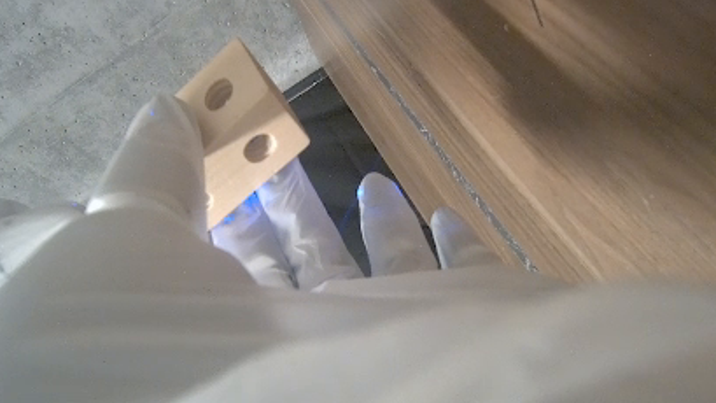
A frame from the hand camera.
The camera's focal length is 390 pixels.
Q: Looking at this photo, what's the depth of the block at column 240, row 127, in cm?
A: 13.6 cm.
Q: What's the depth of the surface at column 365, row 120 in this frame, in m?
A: Estimated at 0.676 m.
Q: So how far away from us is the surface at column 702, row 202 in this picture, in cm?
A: Depth: 14.6 cm.
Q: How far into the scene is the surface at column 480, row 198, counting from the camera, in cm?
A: Its depth is about 34.6 cm.
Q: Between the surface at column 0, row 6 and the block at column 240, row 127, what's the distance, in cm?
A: My estimate is 69.5 cm.
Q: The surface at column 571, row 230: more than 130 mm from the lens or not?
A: Yes.
